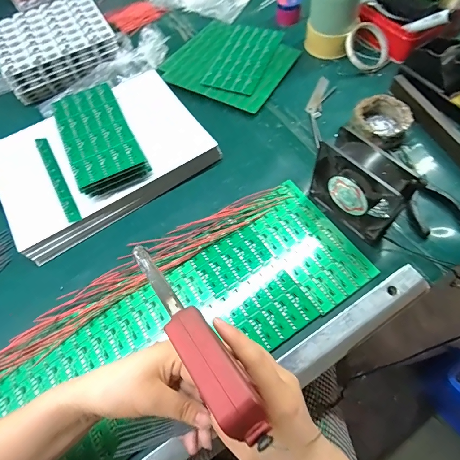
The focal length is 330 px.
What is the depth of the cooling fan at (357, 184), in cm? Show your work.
Opposite edges: (319, 141), (405, 208)
Physical size ≈ 14.7 cm
Size in pixels = √((405 - 319)² + (208 - 141)²) = 109 px
Distance = focal length × physical size / size in pixels = 330 × 14.7 / 109 = 44.5 cm
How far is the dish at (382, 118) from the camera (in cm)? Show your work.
Opposite edges: (355, 105), (405, 135)
Physical size ≈ 9.4 cm
Size in pixels = √((405 - 355)² + (135 - 105)²) = 58 px
Distance = focal length × physical size / size in pixels = 330 × 9.4 / 58 = 53.5 cm
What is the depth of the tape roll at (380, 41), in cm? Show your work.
Opposite edges: (366, 22), (366, 72)
Physical size ≈ 9.5 cm
Size in pixels = 72 - 22 = 50 px
Distance = focal length × physical size / size in pixels = 330 × 9.5 / 50 = 62.7 cm
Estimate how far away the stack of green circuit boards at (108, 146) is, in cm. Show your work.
Opposite edges: (77, 92), (117, 187)
Physical size ≈ 16.2 cm
Size in pixels = √((117 - 77)² + (187 - 92)²) = 103 px
Distance = focal length × physical size / size in pixels = 330 × 16.2 / 103 = 51.9 cm
